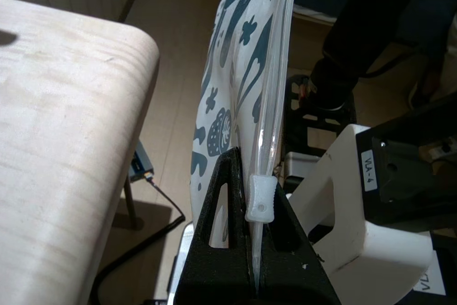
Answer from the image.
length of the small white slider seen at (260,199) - 15 mm
